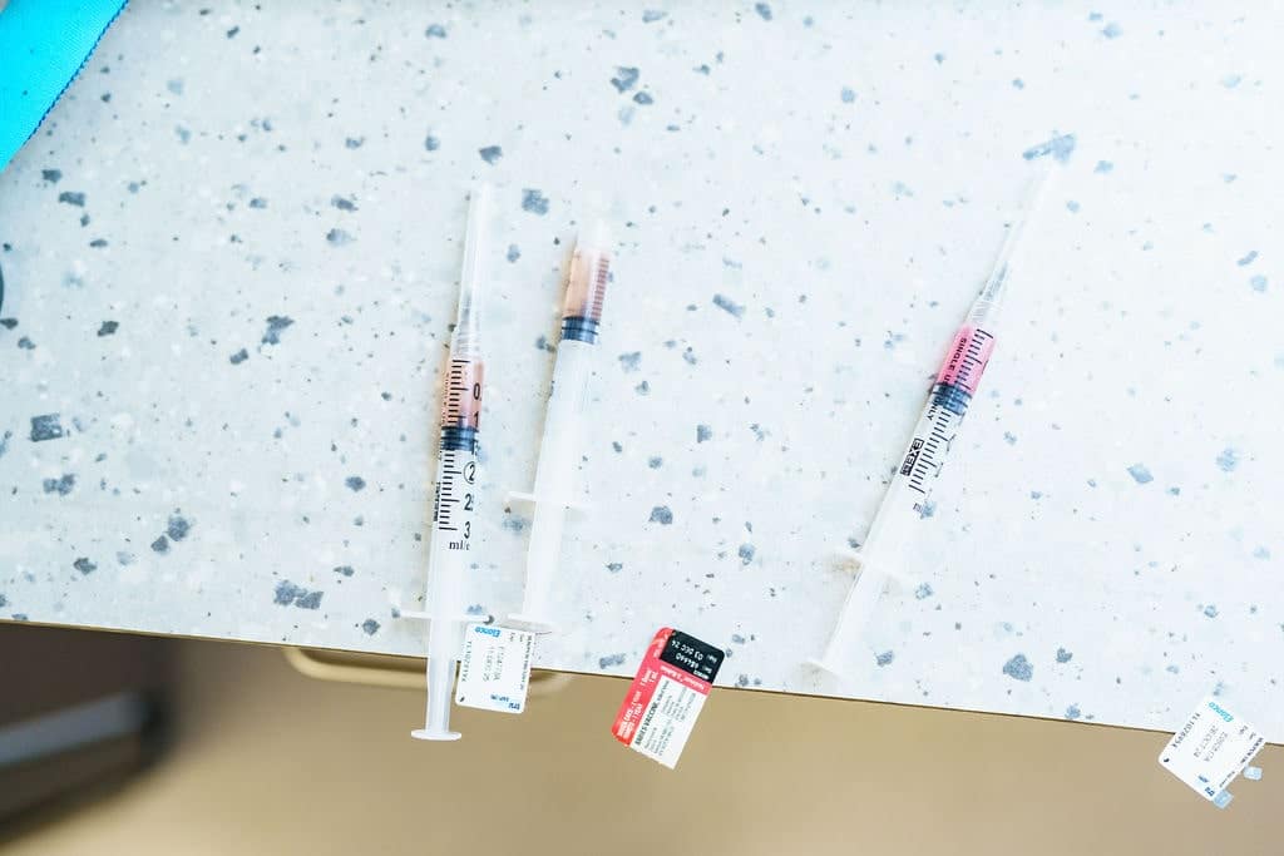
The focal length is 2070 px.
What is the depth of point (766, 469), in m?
0.621
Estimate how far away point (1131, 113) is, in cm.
62.9
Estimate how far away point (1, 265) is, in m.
0.628
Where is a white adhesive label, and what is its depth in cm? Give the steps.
Position in the image: (1211, 748)
Edges: (1181, 780), (1239, 717)
Apparent span = √((1239 − 1181)² + (780 − 717)²) = 86 px
Physical span ≈ 2.5 cm
Depth = focal length × physical span ÷ apparent span = 2070 × 2.5 ÷ 86 = 60.2 cm
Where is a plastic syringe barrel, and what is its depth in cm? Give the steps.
Position in the image: (458, 478)
Edges: (434, 740), (480, 184)
Apparent span = √((480 − 434)² + (740 − 184)²) = 558 px
Physical span ≈ 16.6 cm
Depth = focal length × physical span ÷ apparent span = 2070 × 16.6 ÷ 558 = 61.6 cm
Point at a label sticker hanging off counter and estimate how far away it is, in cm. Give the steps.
Position in the image: (666, 696)
Edges: (642, 753), (694, 637)
Apparent span = √((694 − 642)² + (753 − 637)²) = 127 px
Physical span ≈ 3.8 cm
Depth = focal length × physical span ÷ apparent span = 2070 × 3.8 ÷ 127 = 61.9 cm
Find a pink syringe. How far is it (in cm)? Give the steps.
Position in the image: (927, 443)
Edges: (831, 671), (1051, 158)
Apparent span = √((1051 − 831)² + (671 − 158)²) = 558 px
Physical span ≈ 16.6 cm
Depth = focal length × physical span ÷ apparent span = 2070 × 16.6 ÷ 558 = 61.6 cm
